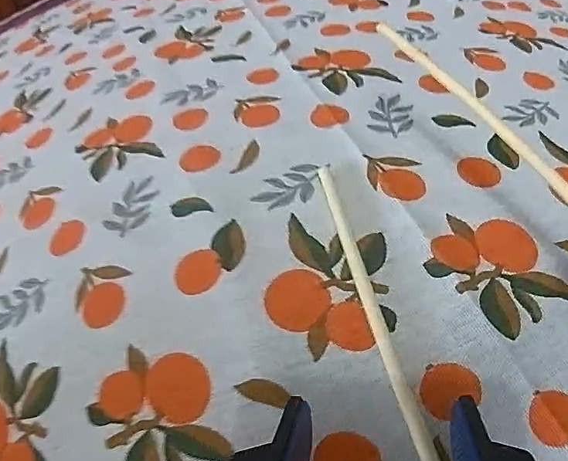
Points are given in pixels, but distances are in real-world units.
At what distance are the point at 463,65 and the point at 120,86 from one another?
22.6 centimetres

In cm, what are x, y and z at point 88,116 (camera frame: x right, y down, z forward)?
(-13.0, -7.6, 28.8)

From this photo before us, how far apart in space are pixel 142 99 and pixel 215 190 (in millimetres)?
112

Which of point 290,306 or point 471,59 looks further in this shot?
point 471,59

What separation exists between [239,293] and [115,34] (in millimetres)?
312

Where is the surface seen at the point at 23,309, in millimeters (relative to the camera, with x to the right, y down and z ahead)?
(-121, 31, 193)

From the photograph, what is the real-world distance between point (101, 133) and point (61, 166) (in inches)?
1.24

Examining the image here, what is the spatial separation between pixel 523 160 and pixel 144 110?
217 mm

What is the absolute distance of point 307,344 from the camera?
16.1 centimetres

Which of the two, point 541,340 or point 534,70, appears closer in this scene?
point 541,340

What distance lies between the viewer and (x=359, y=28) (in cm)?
31.6

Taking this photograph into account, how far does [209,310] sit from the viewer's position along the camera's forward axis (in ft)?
0.58

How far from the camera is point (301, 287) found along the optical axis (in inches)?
6.97

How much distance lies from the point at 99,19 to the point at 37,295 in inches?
13.06

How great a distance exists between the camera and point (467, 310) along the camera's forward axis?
160 mm

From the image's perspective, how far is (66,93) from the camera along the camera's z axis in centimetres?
31.9

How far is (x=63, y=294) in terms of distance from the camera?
19.4cm

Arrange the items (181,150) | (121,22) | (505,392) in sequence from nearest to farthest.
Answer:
(505,392) < (181,150) < (121,22)

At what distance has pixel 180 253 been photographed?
0.647 ft

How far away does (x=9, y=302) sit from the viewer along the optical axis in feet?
0.65

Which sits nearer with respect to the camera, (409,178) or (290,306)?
(290,306)

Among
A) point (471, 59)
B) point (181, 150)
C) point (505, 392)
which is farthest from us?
point (471, 59)

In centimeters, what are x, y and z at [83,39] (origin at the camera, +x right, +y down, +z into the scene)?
(-19.0, -17.7, 38.7)
